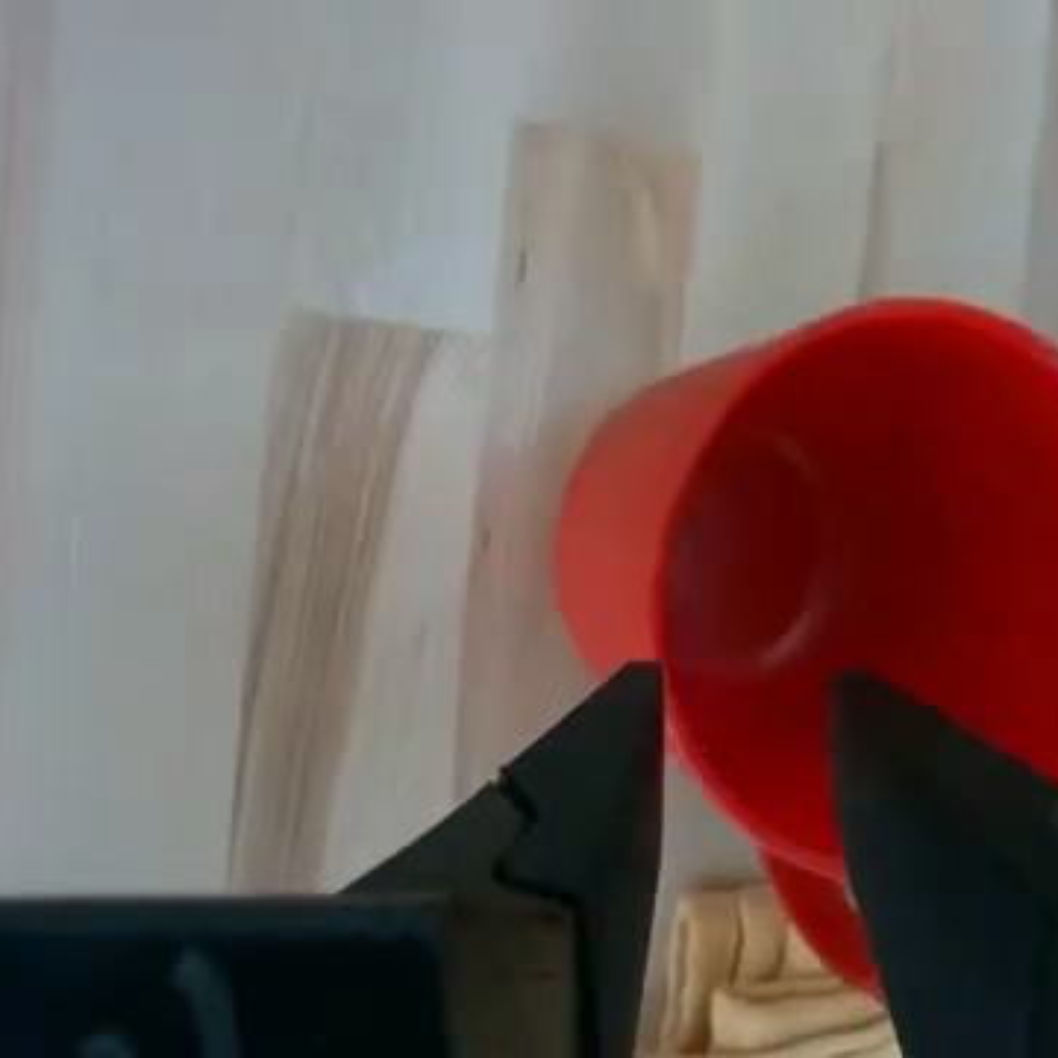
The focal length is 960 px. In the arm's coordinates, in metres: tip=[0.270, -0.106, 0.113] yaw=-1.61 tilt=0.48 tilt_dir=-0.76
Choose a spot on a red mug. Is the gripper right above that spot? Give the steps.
Red mug: pixel (853, 501)
Spot straight below the gripper: (556, 630)
Gap right in the image ≈ 0.064 m
Gap up in the image ≈ 0.029 m
Image right, in the arm's axes = (cos(yaw), sin(yaw)) = (cos(-1.61), sin(-1.61)) = (-0.039, -0.999)
Image up, in the arm's axes = (-sin(yaw), cos(yaw)) = (0.999, -0.039)
Move = gap right * image right + gap up * image up = 0.064 * (-0.039, -0.999) + 0.029 * (0.999, -0.039) = (0.026, -0.065) m
Goal = tip + move = (0.270, -0.106) + (0.026, -0.065) = (0.296, -0.171) m
Length of the move = sqrt(0.026^2 + (-0.065)^2) = 0.070 m
Lined up (within 0.02 m)? 0.070 >= 0.02, so no
